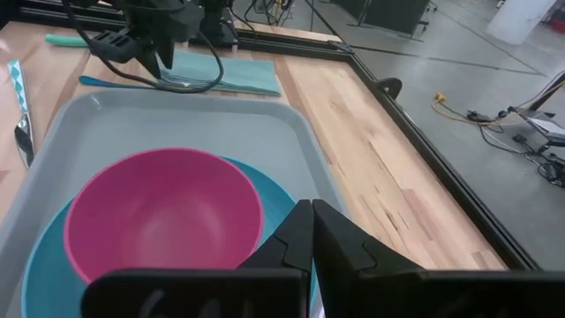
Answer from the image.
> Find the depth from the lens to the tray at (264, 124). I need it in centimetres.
Approximately 48.6 cm
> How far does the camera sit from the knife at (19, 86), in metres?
Approximately 0.407 m
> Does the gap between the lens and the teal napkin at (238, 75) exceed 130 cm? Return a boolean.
False
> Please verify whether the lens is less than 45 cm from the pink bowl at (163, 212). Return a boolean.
True
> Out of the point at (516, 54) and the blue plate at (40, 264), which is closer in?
The blue plate at (40, 264)
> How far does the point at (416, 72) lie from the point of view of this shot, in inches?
Approximately 131.2 in
